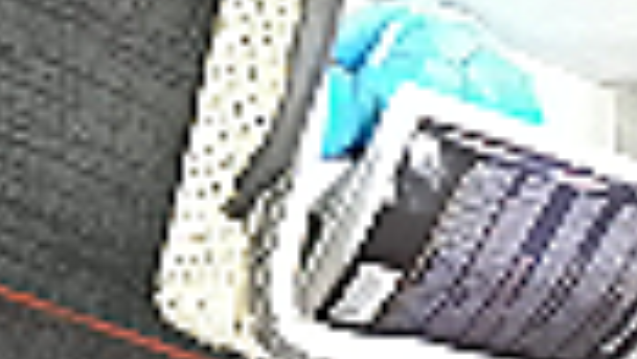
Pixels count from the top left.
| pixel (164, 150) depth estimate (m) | 0.442 |
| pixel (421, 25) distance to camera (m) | 0.466 |
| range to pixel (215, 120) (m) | 0.393 |
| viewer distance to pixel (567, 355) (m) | 0.484 |
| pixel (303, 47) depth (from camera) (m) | 0.266 |
